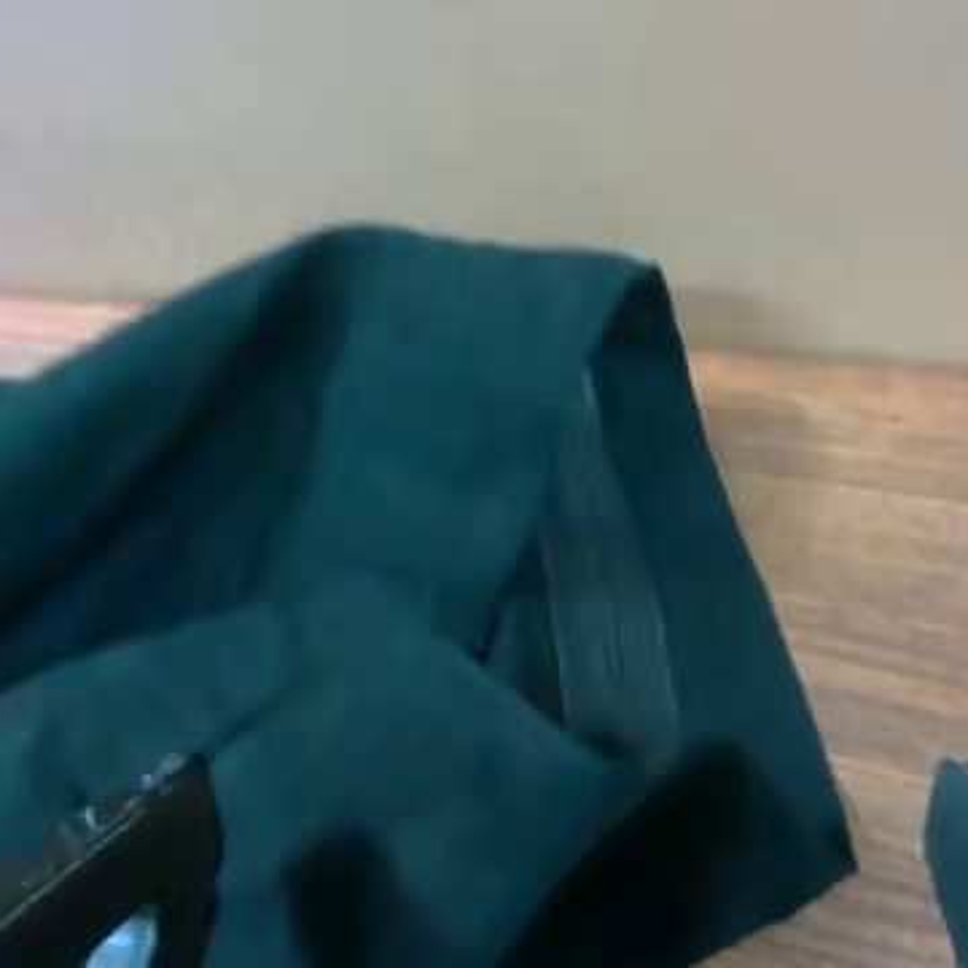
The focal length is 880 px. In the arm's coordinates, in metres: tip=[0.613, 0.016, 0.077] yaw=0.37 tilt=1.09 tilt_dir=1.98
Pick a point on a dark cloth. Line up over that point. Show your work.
Dark cloth: at (324, 547)
Spot straight below the gripper: (626, 948)
Offset right in the image ≈ -0.064 m
Offset up in the image ≈ 0.075 m
Image right, in the arm's axes = (cos(yaw), sin(yaw)) = (cos(0.37), sin(0.37)) = (0.932, 0.362)
Image up, in the arm's axes = (-sin(yaw), cos(yaw)) = (-0.362, 0.932)
Move = offset right * image right + offset up * image up = -0.064 * (0.932, 0.362) + 0.075 * (-0.362, 0.932) = (-0.087, 0.047) m
New position = tip + move = (0.613, 0.016) + (-0.087, 0.047) = (0.526, 0.063) m
Distance to move = sqrt((-0.087)^2 + 0.047^2) = 0.099 m
Lined up to begin with (within 0.02 m)? 0.099 >= 0.02, so no
